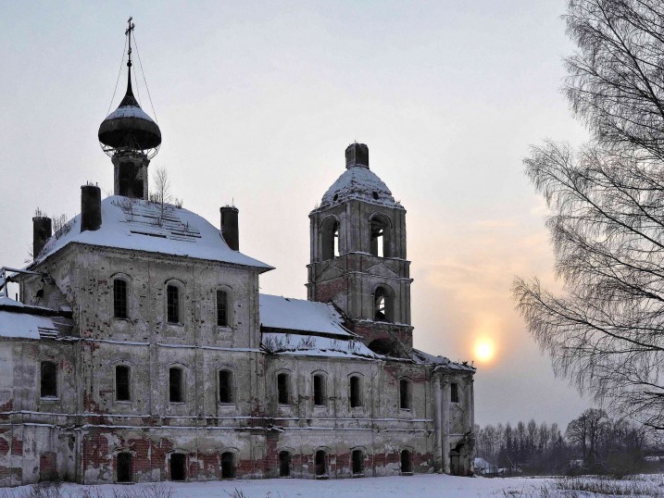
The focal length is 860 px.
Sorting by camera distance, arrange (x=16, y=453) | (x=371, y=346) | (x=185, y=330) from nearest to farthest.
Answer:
1. (x=16, y=453)
2. (x=185, y=330)
3. (x=371, y=346)

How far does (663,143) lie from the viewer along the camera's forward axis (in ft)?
35.3

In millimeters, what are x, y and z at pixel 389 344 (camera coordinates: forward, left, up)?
(38045, -2523, -4215)

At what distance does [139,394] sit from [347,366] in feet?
30.1

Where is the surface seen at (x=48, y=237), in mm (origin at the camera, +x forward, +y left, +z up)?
(32586, 10749, 439)

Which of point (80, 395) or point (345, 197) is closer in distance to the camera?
point (80, 395)

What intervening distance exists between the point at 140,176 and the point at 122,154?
107 centimetres

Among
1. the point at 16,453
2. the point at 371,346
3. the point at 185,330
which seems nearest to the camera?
the point at 16,453

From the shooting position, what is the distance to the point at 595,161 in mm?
11366

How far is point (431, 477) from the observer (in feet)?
113

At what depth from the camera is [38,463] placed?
2527cm

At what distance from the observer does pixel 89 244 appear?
1097 inches

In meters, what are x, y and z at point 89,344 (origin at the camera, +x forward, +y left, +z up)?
(27.26, 7.69, -3.04)

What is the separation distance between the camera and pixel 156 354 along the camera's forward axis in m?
28.8

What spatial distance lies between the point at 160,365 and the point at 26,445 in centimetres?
526

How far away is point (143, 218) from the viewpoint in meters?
30.6

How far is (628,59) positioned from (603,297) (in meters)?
3.07

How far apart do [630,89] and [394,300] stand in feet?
91.7

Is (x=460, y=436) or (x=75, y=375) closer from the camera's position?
(x=75, y=375)

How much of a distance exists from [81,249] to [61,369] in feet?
12.9

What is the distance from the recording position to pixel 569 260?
36.9 feet

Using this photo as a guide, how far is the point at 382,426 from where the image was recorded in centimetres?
3472

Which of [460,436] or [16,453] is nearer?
[16,453]
